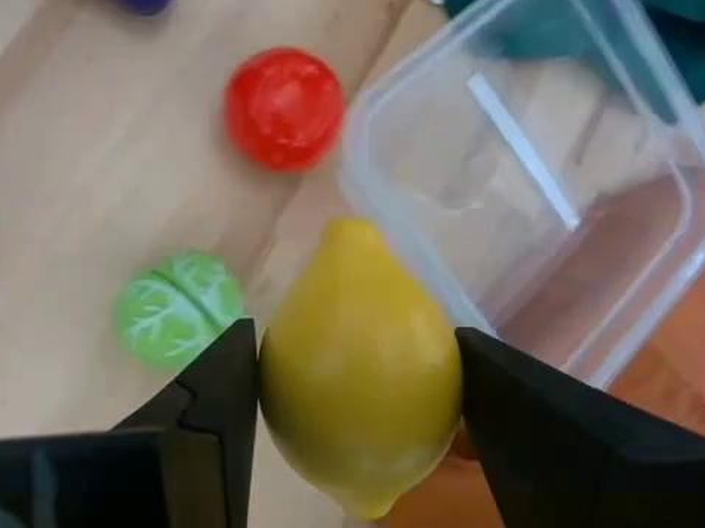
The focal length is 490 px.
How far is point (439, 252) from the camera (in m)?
0.270
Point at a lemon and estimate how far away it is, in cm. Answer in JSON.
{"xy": [360, 364], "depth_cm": 8.5}
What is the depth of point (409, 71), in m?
0.190
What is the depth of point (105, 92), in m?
0.217
